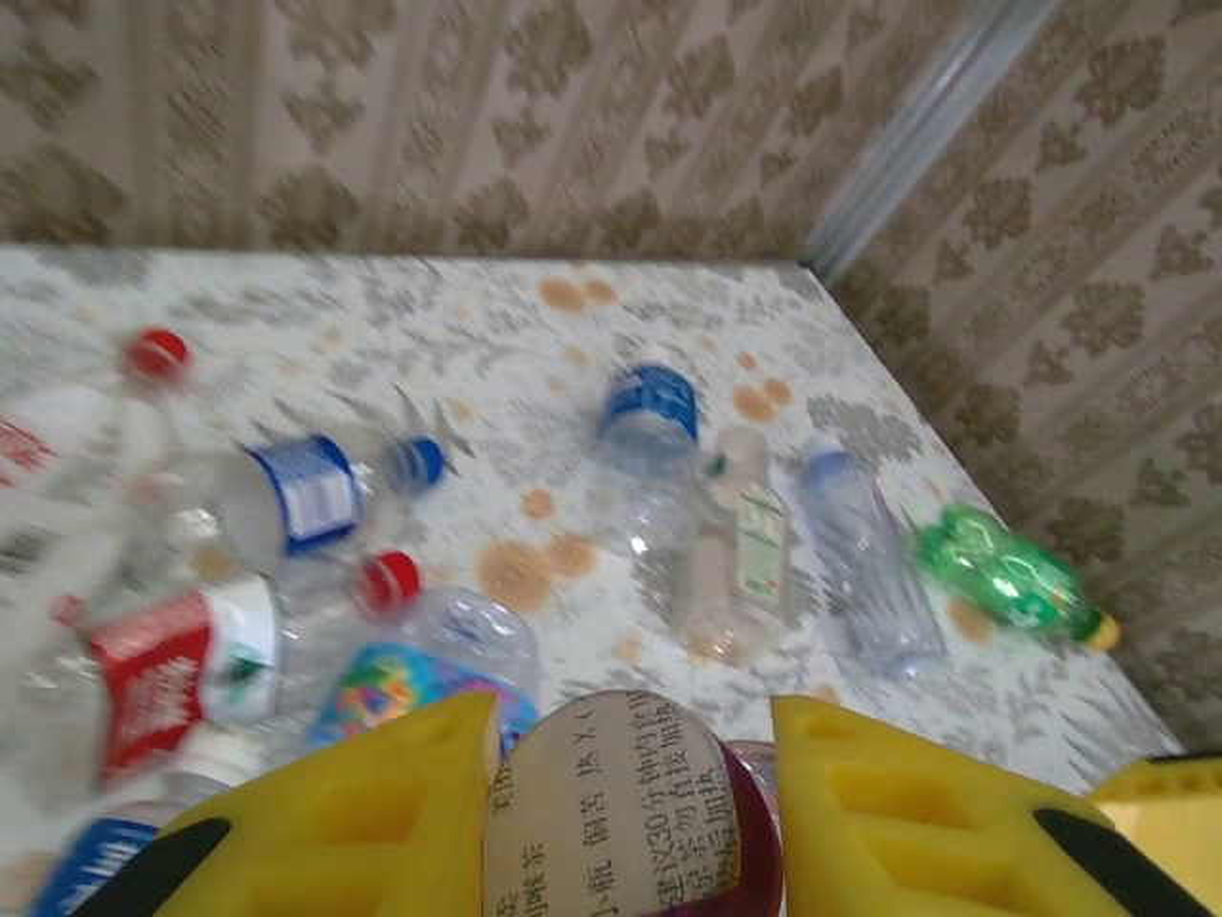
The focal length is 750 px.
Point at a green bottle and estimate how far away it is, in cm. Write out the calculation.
Position in the image: (1003, 572)
Edge pixels: (928, 526), (1116, 641)
Size in the image = sqrt((1116 - 928)^2 + (641 - 526)^2) = 220 px
Actual size: about 16.4 cm
Depth = focal length * actual size / size in the image = 750 * 16.4 / 220 = 55.9 cm
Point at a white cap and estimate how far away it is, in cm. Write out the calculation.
Position in the image: (222, 755)
Edge pixels: (182, 745), (260, 766)
Size in the image = sqrt((260 - 182)^2 + (766 - 745)^2) = 81 px
Actual size: about 2.9 cm
Depth = focal length * actual size / size in the image = 750 * 2.9 / 81 = 26.9 cm
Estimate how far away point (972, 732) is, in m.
0.503
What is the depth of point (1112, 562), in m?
0.672
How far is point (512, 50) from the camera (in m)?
0.488
